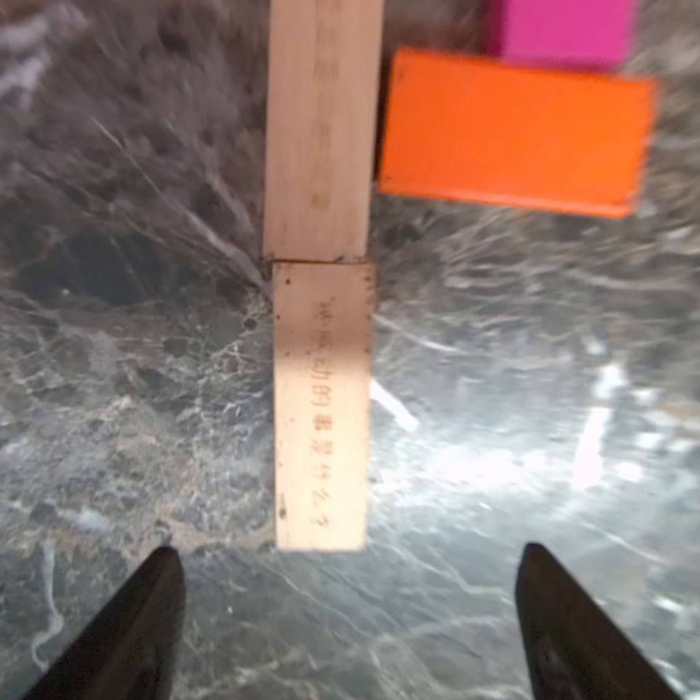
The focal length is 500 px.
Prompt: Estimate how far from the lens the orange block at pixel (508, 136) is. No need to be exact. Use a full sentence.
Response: The scene depth at the orange block at pixel (508, 136) is 5in.

